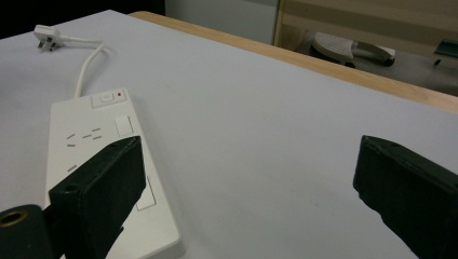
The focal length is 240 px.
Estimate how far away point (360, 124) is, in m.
0.288
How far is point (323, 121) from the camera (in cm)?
29.1
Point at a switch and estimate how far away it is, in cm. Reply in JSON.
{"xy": [123, 121], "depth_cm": 24.4}
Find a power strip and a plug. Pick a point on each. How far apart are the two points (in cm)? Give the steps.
Power strip: at (94, 120), depth ~ 24.5 cm
Plug: at (46, 33), depth ~ 40.1 cm
Gap across the image ~ 23.1 cm
Depth gap = 40.1 - 24.5 = 15.6 cm
Straight-line distance = sqrt(gap across the image**2 + depth gap**2) = sqrt(23.1**2 + 15.6**2) = 27.9 cm
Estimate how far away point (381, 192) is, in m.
0.078
